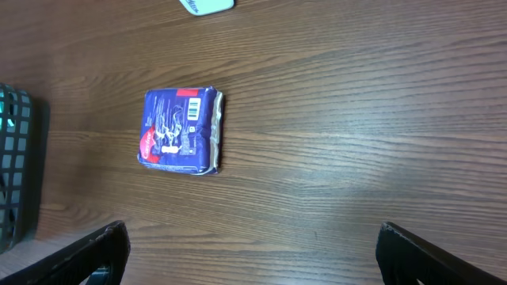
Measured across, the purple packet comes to 5.1 inches.
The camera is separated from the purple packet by 15.1 inches.
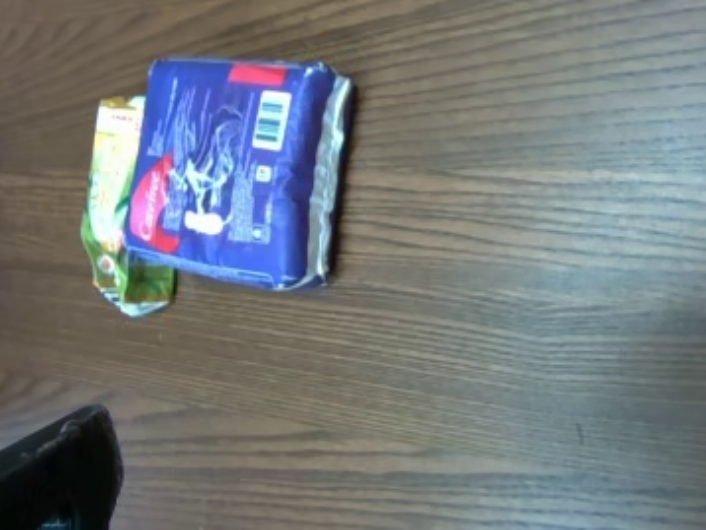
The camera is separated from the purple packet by 14.4 inches.
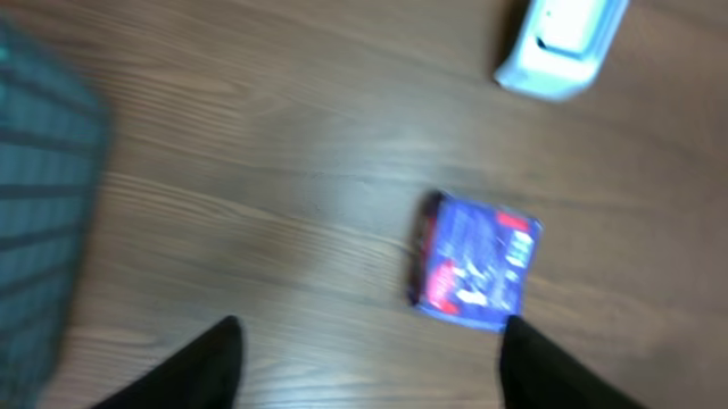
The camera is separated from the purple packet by 15.0 inches.
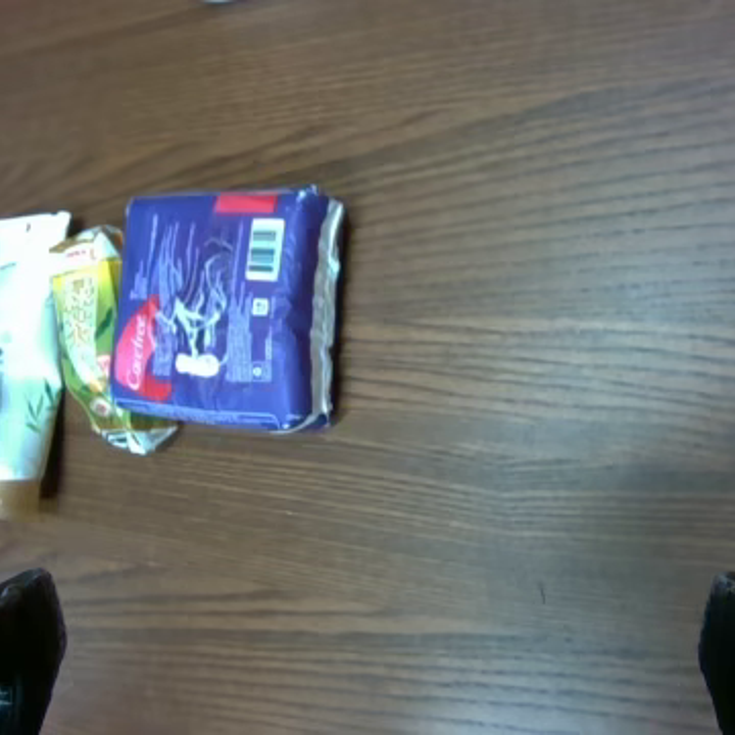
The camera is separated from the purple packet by 14.0 inches.
